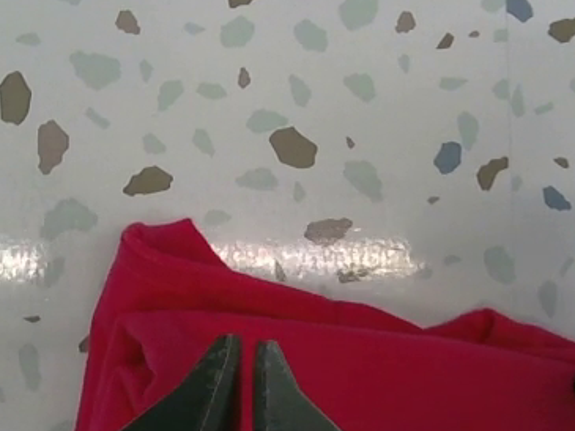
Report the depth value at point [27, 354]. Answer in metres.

0.231m

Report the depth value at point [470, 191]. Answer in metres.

0.278m

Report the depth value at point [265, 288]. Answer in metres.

0.241m

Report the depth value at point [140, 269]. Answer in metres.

0.223m

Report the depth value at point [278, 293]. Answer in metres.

0.242m

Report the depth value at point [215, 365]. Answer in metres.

0.119m

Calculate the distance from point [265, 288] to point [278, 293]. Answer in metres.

0.005m

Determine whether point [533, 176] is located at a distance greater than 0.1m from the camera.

yes

